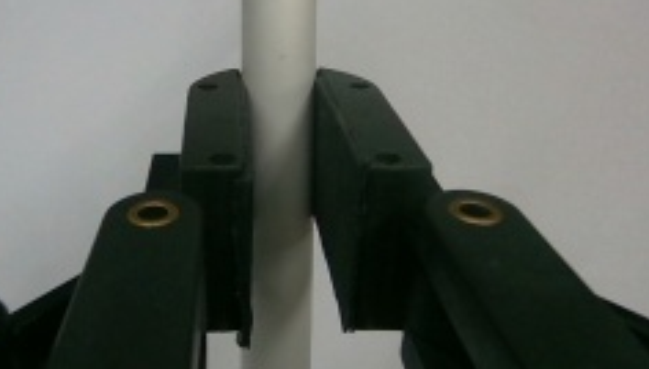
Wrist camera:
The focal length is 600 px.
### Who's farther from the camera here, point (75, 130) or point (342, 235)?
Point (75, 130).

### Give me the depth of the pen at (279, 12).
About 9.8 cm.

### Checking: how far is point (105, 70) from my camera right now?
About 24.3 cm.

### So how far away from us is point (400, 318) in this picture?
About 9.0 cm.

### What's the camera depth reading for point (499, 133)?
About 25.9 cm.

### Does point (303, 61) appear deeper in the image than point (435, 64)? Answer yes or no.
No.

